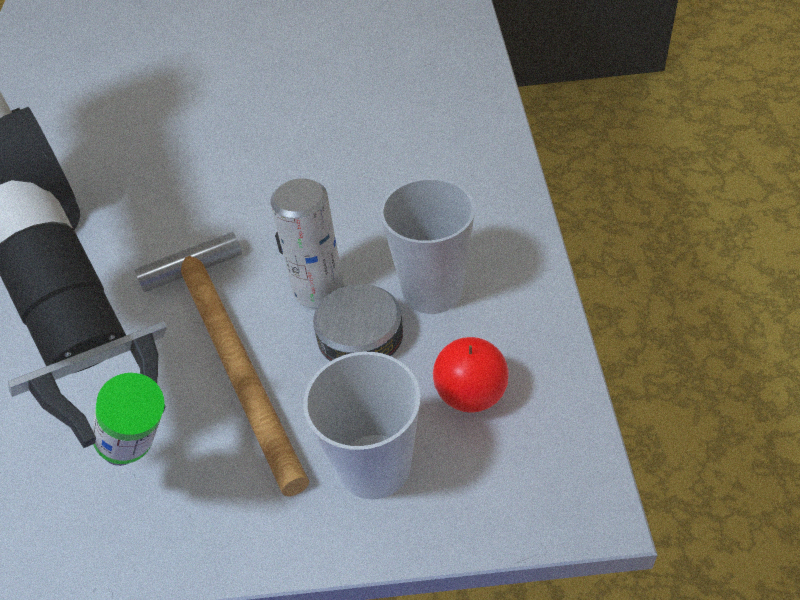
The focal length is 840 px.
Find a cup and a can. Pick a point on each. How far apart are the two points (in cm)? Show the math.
Cup: at (431, 260), depth ≈ 76.8 cm
Can: at (358, 322), depth ≈ 79.5 cm
Difference in the image plane ≈ 8.9 cm
Depth difference = 79.5 - 76.8 = 2.7 cm
Straight-line distance = √(difference in the image plane² + depth difference²) = √(8.9² + 2.7²) = 9.3 cm
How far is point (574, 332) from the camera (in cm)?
81.4
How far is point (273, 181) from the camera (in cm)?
99.1
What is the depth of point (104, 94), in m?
1.134
